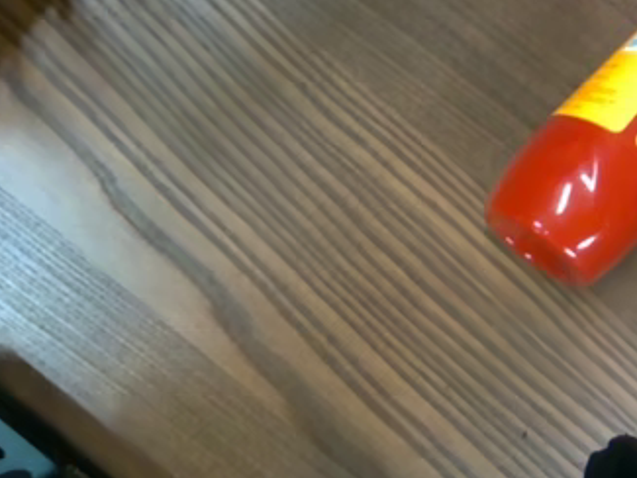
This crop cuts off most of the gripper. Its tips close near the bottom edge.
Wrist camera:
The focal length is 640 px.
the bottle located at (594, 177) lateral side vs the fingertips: right
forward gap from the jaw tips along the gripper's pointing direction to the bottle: 0.167 m
